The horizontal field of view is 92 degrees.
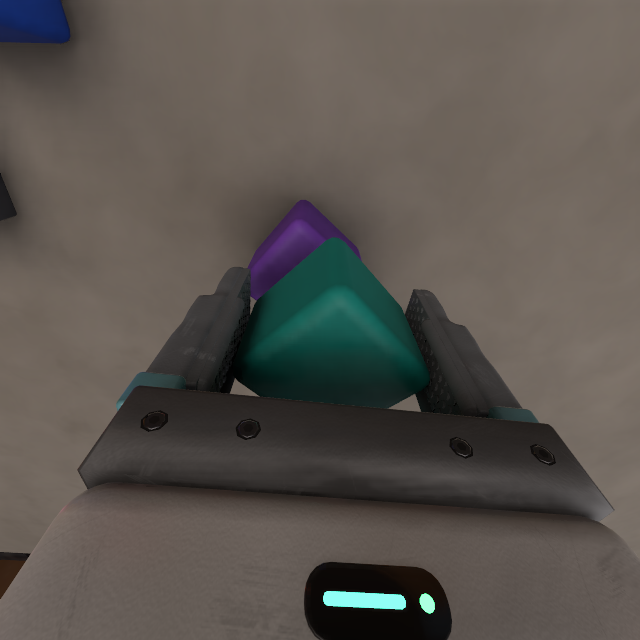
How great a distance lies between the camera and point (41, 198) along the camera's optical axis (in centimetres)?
19.8

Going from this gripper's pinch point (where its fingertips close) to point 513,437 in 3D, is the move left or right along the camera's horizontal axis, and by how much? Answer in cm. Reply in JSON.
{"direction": "right", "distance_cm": 3.7}

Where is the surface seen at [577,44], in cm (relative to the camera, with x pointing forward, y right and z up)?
(15.6, 13.1, 14.0)

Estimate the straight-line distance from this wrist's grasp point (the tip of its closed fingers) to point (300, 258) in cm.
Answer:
3.0

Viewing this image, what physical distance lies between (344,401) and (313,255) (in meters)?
0.060

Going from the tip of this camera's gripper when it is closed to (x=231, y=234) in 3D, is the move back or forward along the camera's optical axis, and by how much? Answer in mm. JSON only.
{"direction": "forward", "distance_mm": 58}

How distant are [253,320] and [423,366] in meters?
0.069

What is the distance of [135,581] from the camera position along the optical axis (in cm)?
3.8

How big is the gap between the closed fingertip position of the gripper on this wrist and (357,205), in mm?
84

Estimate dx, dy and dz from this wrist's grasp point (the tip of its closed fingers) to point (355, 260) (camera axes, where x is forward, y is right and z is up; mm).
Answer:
(-29, 10, 16)

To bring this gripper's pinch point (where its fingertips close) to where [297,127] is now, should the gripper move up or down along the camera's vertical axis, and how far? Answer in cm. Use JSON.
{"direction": "up", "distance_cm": 10.3}

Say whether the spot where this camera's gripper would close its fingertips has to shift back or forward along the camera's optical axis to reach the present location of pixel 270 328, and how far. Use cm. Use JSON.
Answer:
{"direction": "back", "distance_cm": 4.8}

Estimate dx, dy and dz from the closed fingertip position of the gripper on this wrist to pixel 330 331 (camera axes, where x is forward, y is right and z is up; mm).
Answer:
(-58, -1, -12)

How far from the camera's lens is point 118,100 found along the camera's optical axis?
170 mm

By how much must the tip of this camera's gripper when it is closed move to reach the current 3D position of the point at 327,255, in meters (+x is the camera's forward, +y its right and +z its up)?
(-0.038, -0.002, 0.016)

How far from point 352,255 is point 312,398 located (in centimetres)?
5.9

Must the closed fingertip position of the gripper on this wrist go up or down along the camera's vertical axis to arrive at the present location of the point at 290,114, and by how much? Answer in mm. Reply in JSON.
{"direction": "up", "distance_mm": 108}

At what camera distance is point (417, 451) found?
60mm

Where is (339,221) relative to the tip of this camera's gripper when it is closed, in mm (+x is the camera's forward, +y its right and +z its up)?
(52, 8, 58)

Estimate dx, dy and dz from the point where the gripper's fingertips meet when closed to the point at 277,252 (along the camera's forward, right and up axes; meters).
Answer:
(0.007, -0.027, 0.027)
